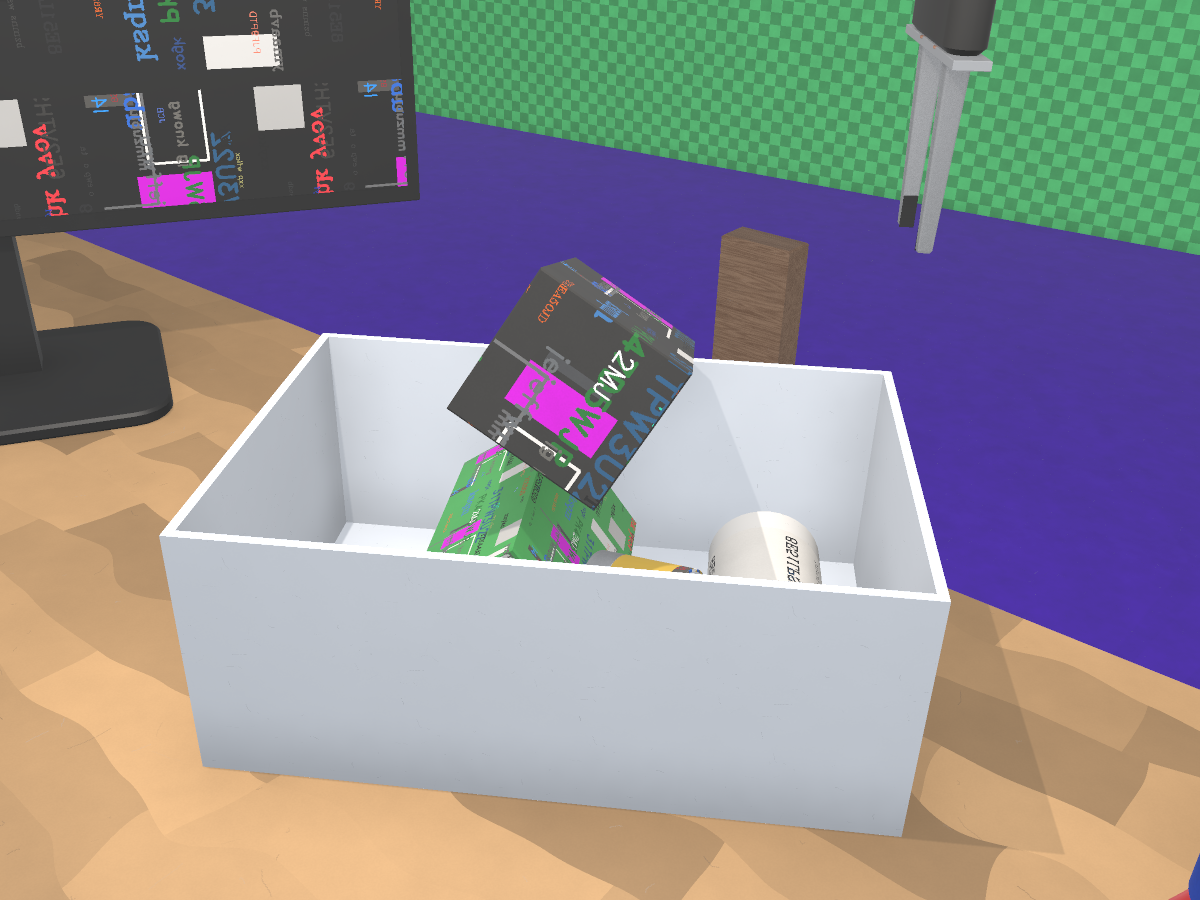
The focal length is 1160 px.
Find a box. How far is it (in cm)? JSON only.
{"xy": [576, 379], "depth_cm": 46.7}
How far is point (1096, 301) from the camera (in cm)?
313.9
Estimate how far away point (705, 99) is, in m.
4.146
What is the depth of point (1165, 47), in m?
3.326
